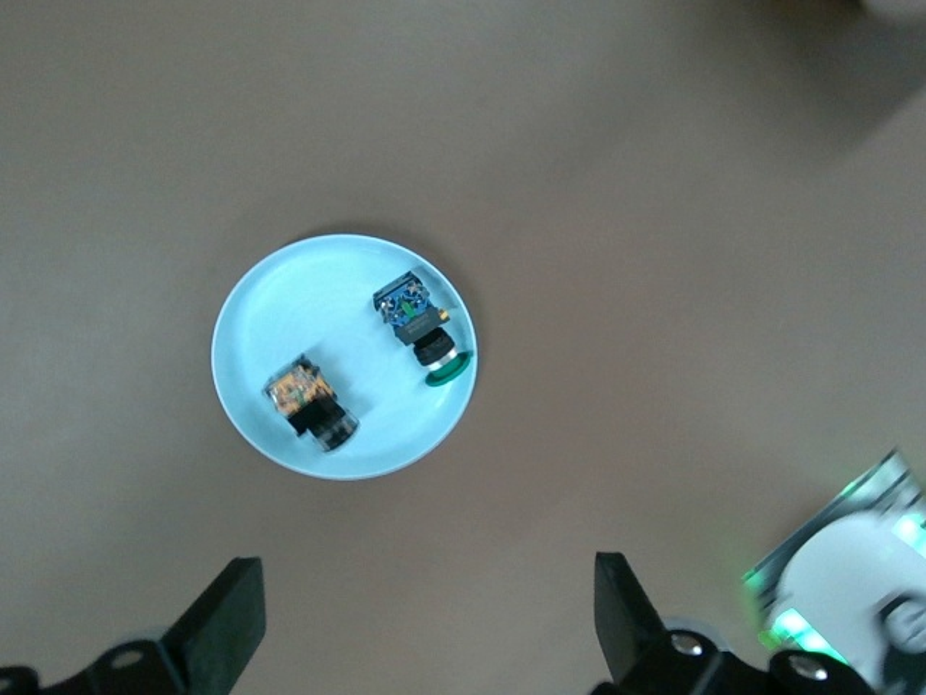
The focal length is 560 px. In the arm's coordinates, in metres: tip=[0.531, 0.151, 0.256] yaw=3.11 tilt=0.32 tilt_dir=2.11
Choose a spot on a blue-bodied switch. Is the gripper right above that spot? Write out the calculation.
Blue-bodied switch: pixel (420, 329)
Where the gripper would land: (390, 327)
Gap right in the image ≈ 0.020 m
Gap up in the image ≈ -0.002 m
Image right, in the arm's axes = (cos(yaw), sin(yaw)) = (cos(3.11), sin(3.11)) = (-1.000, 0.032)
Image up, in the arm's axes = (-sin(yaw), cos(yaw)) = (-0.032, -1.000)
Move = gap right · image right + gap up · image up = 0.020 · (-1.000, 0.032) + (-0.002) · (-0.032, -1.000) = (-0.020, 0.003) m
New position = tip + move = (0.531, 0.151) + (-0.020, 0.003) = (0.511, 0.154) m
Length of the move = √((-0.020)² + 0.003²) = 0.02022 m
Lined up (within 0.02 m)? 0.02022 ≥ 0.02, so no
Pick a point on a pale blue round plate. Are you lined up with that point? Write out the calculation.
Pale blue round plate: pixel (246, 390)
Where the gripper would land: (390, 327)
Gap right in the image ≈ -0.107 m
Gap up in the image ≈ -0.046 m
Image right, in the arm's axes = (cos(yaw), sin(yaw)) = (cos(3.11), sin(3.11)) = (-1.000, 0.032)
Image up, in the arm's axes = (-sin(yaw), cos(yaw)) = (-0.032, -1.000)
Move = gap right · image right + gap up · image up = -0.107 · (-1.000, 0.032) + (-0.046) · (-0.032, -1.000) = (0.108, 0.043) m
New position = tip + move = (0.531, 0.151) + (0.108, 0.043) = (0.639, 0.194) m
Length of the move = √(0.108² + 0.043²) = 0.116 m
Lined up (within 0.02 m)? 0.116 ≥ 0.02, so no
